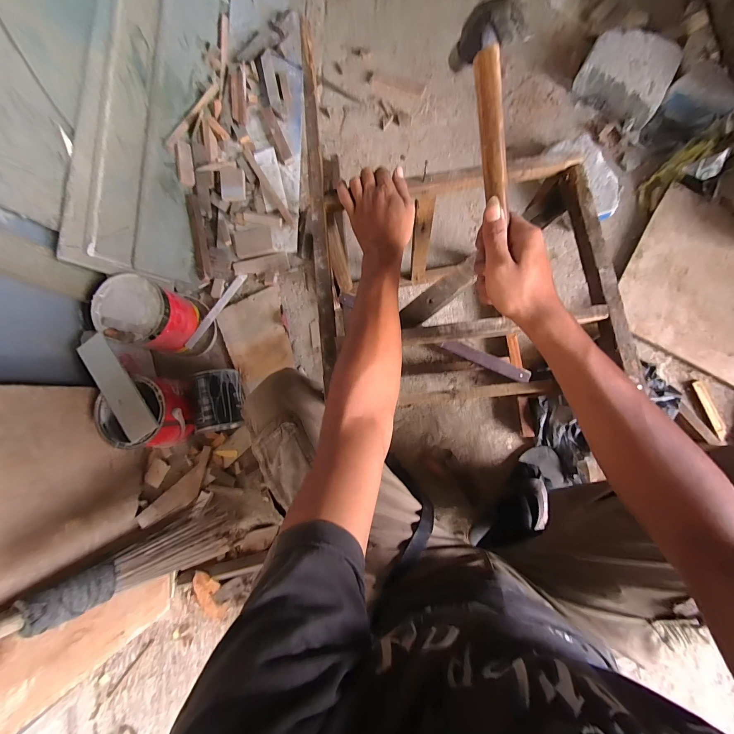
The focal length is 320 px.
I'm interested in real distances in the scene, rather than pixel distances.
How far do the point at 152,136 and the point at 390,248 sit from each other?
0.754 metres

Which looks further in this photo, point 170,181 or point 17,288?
point 170,181

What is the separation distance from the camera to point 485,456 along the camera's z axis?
722 mm

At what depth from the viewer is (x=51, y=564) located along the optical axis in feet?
1.930

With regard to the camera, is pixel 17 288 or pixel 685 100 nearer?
pixel 17 288

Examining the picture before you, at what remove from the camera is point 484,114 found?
0.278m

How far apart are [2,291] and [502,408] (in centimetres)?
108.9

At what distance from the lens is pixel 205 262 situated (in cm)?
79.3

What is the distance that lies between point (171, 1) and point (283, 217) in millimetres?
630

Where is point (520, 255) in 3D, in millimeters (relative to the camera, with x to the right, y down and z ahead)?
(145, -105, 298)

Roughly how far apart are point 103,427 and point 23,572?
10.35 inches

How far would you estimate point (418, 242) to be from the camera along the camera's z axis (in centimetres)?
59.7

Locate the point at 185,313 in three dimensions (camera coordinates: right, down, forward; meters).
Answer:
(-0.429, -0.126, 0.744)

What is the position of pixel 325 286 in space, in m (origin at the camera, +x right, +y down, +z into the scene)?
(-0.059, -0.112, 0.439)

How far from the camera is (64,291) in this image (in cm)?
67.6

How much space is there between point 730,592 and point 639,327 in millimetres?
644

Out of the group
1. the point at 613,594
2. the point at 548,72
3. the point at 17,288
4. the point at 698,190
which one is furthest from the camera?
the point at 548,72

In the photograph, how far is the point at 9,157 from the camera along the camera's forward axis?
0.582 m

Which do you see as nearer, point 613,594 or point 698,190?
point 613,594

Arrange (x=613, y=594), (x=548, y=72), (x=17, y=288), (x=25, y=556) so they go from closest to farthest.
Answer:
1. (x=613, y=594)
2. (x=25, y=556)
3. (x=17, y=288)
4. (x=548, y=72)

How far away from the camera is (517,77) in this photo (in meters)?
0.810

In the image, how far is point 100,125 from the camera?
69.1 cm

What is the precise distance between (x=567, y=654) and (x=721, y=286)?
86.1cm
